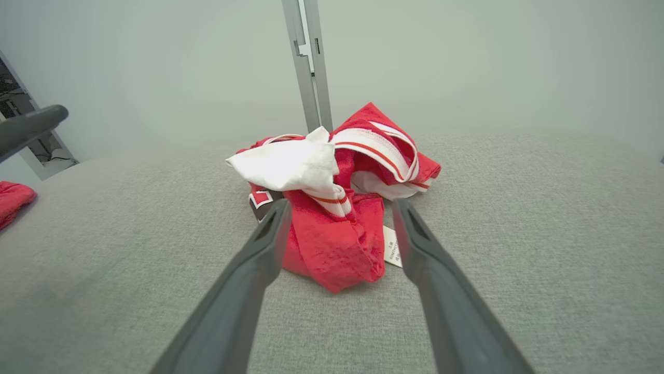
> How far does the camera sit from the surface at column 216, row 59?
about 68.5 centimeters
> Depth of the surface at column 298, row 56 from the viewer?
about 65.5 centimeters
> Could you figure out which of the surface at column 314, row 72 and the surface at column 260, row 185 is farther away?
the surface at column 314, row 72
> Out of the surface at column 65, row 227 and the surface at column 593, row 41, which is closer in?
the surface at column 65, row 227
